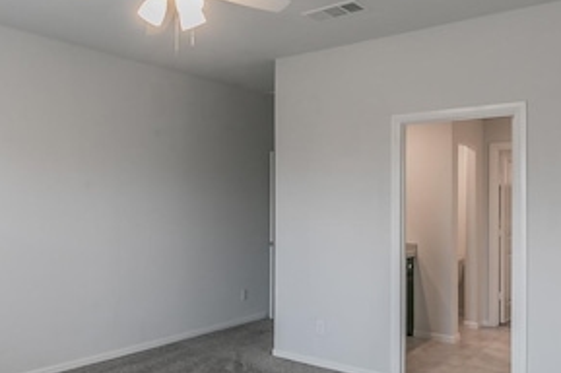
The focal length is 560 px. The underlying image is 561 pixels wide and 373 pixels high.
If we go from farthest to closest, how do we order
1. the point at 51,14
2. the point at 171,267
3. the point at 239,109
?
the point at 239,109, the point at 171,267, the point at 51,14

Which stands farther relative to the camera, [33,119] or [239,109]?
[239,109]

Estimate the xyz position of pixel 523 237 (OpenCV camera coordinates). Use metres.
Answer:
(1.53, 0.34, 3.96)

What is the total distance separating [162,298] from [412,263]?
258cm

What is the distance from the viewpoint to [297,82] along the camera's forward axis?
496 centimetres

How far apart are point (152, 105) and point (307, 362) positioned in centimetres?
271

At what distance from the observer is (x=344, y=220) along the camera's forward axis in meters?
4.70

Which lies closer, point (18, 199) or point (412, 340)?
point (18, 199)

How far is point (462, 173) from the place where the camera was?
6.31 metres

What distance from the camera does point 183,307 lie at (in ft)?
17.8

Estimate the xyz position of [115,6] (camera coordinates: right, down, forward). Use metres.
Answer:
(-1.09, -1.18, 3.54)

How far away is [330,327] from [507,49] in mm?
2450

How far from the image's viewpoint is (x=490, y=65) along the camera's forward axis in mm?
4113

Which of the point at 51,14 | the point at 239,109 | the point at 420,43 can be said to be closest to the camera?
the point at 51,14

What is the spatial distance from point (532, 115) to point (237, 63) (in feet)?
8.05

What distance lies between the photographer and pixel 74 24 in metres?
3.87

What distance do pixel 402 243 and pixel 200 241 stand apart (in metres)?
2.14

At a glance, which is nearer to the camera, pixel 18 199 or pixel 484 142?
pixel 18 199

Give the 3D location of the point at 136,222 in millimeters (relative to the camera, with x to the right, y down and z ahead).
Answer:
(-1338, 332, 4953)

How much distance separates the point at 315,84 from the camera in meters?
4.87

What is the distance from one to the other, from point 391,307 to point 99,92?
9.73ft

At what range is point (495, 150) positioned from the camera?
656cm

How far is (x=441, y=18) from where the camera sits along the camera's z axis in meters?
4.10
